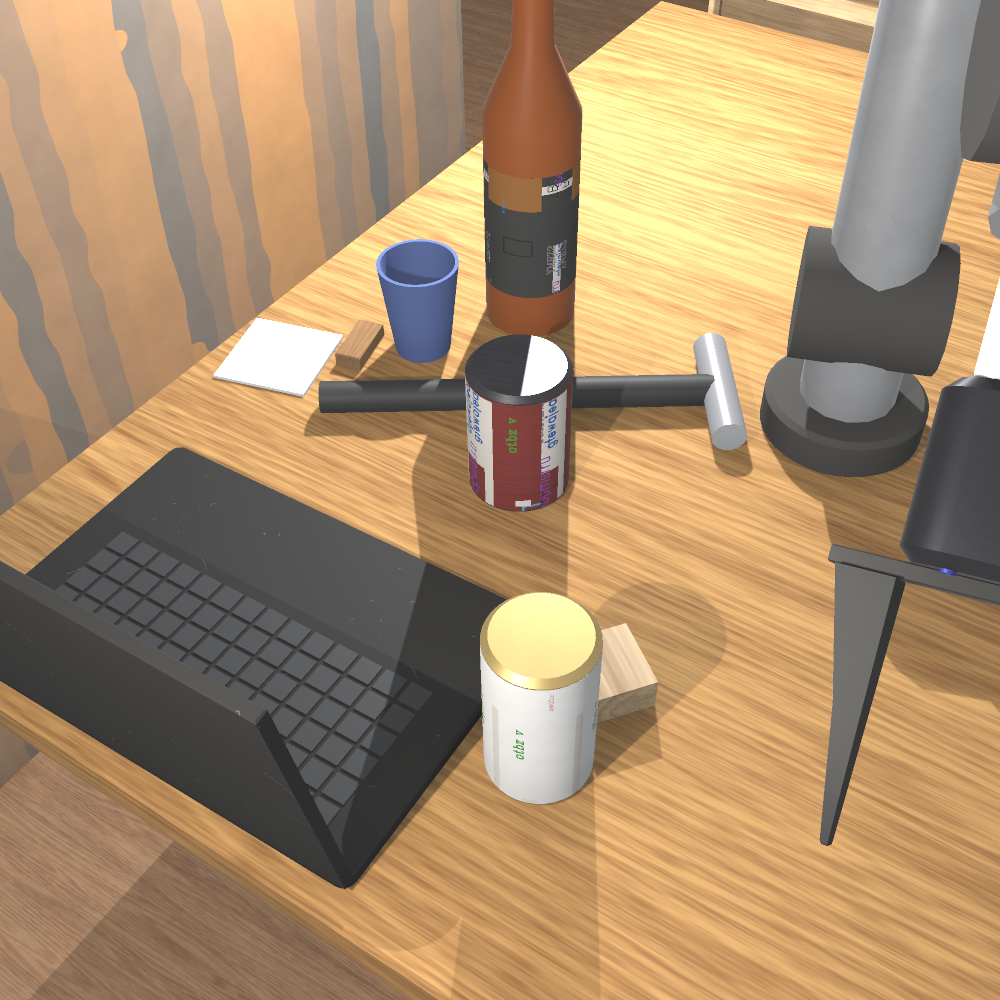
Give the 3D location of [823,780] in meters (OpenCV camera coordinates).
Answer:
(0.193, 0.167, 0.728)

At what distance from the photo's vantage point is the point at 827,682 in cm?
77.8

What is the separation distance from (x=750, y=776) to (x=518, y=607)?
0.187 m

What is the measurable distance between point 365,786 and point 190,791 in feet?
0.331

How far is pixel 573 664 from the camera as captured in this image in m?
0.639

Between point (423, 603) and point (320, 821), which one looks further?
point (423, 603)

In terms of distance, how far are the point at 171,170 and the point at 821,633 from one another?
2.925 ft

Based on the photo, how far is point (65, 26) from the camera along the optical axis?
1.140m

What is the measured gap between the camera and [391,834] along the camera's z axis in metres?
0.703

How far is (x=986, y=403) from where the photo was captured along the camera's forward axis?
380 mm

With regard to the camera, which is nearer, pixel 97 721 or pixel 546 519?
pixel 97 721

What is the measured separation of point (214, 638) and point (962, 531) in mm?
534

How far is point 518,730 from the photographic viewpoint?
0.664m

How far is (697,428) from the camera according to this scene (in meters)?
0.947

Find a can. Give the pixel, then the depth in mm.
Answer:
(540, 696), 637 mm

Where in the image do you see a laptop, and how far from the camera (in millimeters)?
[265, 631], 796 millimeters

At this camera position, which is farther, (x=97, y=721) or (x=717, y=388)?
(x=717, y=388)

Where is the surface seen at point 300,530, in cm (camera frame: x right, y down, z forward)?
(-14.0, 2.1, 85.9)

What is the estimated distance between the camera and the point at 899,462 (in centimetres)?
90.5
